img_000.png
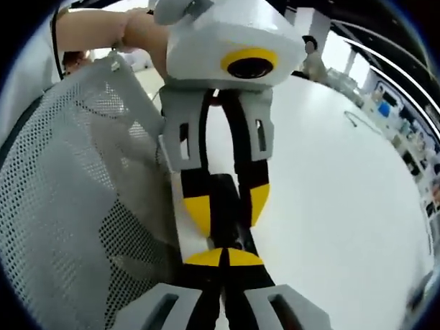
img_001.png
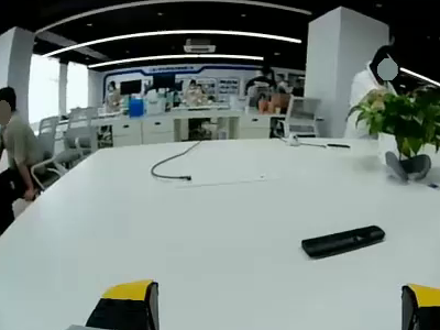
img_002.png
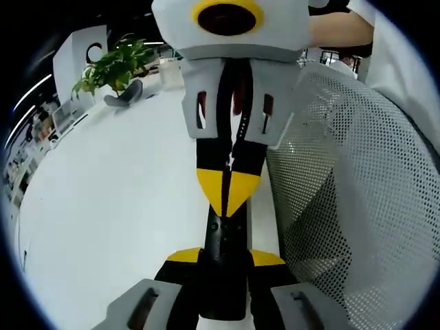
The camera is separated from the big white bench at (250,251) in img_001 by 13.1 inches.
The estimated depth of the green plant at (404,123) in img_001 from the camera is 22.3 inches.
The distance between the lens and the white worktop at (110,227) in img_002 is 5.2 inches.
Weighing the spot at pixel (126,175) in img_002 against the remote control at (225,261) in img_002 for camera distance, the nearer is the remote control at (225,261) in img_002.
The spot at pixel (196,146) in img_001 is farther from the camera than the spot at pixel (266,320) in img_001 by 33.5 inches.
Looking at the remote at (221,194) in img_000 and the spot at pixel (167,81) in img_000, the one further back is the remote at (221,194) in img_000.
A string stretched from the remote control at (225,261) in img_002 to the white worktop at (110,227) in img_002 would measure 6.0 inches.
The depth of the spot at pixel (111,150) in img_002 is 9.2 inches.
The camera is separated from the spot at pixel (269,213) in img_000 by 6.5 inches.
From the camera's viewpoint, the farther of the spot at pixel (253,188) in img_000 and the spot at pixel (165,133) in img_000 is the spot at pixel (253,188) in img_000.
